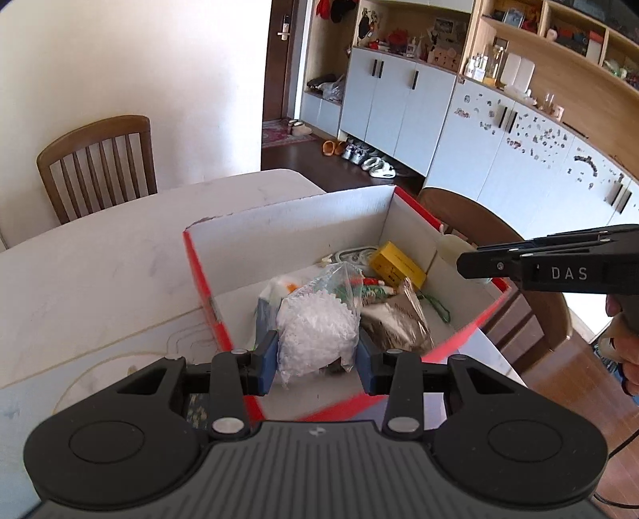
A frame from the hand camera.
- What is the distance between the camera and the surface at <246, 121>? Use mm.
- 1180 mm from the camera.
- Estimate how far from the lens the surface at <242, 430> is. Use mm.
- It's about 58 mm away.
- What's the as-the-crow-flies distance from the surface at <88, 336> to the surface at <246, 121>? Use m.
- Estimated: 1.164 m.
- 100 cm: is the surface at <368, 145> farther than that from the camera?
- yes
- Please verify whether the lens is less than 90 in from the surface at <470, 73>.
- yes
